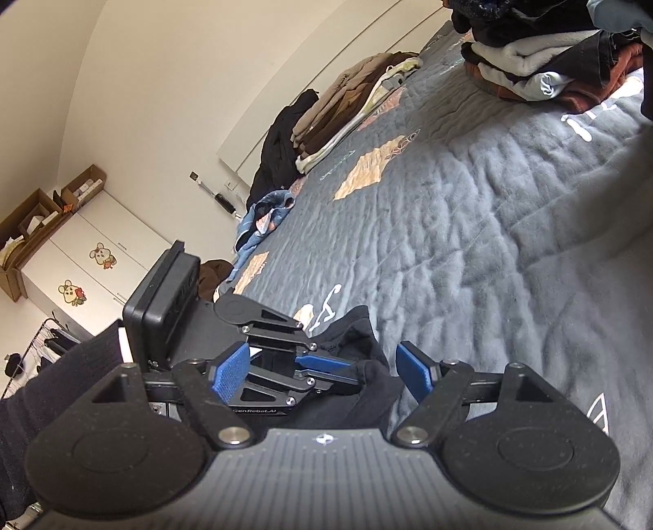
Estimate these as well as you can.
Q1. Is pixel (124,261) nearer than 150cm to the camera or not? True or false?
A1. false

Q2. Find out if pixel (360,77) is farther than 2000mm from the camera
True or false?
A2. false

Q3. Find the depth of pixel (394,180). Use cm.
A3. roughly 47.8cm

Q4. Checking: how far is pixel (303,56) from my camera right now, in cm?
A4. roughly 123.1cm

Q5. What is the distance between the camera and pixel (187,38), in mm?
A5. roughly 1299mm

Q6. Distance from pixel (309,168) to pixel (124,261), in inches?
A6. roughly 72.0in

